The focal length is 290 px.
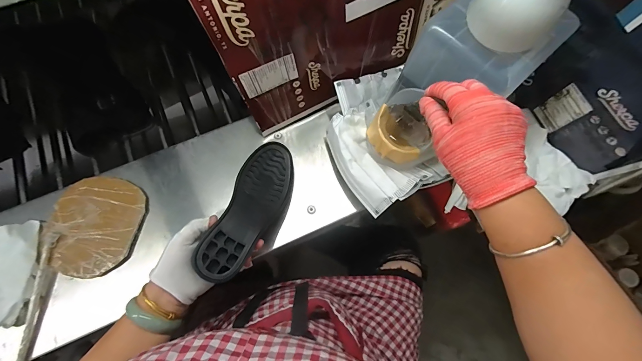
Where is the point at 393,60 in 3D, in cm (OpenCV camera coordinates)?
(12.6, -20.8, 50.0)

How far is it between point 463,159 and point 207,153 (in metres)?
0.41

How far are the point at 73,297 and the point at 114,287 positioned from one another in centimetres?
5.6

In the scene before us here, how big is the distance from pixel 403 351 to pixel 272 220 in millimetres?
333

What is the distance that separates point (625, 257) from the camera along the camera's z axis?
87.1 centimetres

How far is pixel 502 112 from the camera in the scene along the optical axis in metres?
0.25

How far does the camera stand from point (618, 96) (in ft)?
1.16

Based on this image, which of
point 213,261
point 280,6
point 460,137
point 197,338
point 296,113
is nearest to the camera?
point 460,137

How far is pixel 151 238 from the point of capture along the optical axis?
0.47 m

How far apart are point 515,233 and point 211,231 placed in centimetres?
33.9

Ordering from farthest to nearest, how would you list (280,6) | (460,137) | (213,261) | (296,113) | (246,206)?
(296,113) → (246,206) → (213,261) → (280,6) → (460,137)

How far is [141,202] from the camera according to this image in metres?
0.47

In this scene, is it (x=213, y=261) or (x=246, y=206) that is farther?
(x=246, y=206)

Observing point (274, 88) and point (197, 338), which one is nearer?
point (197, 338)

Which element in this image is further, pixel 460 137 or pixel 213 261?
pixel 213 261

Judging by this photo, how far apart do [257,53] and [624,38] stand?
42.6cm

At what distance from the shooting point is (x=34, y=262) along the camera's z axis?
428 millimetres

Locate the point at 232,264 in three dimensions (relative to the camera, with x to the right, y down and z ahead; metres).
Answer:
(-0.118, 0.112, 0.383)

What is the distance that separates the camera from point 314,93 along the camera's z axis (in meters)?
0.48

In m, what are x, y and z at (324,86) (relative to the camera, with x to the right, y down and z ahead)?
(0.005, -0.156, 0.476)

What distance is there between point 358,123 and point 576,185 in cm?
34.3

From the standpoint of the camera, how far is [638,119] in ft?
1.13

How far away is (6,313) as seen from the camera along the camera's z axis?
15.78 inches
